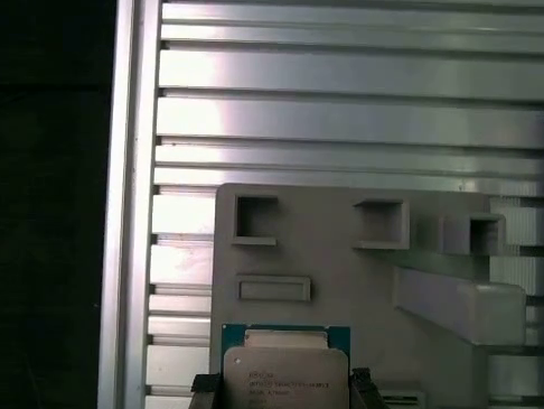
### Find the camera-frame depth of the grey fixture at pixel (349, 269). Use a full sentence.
The depth of the grey fixture at pixel (349, 269) is 34.9 centimeters.

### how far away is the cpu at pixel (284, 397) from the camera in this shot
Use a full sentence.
From the look of it, the cpu at pixel (284, 397) is 14.8 centimeters from the camera.

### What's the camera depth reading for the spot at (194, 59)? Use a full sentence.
From the lens, the spot at (194, 59) is about 36.6 centimeters away.

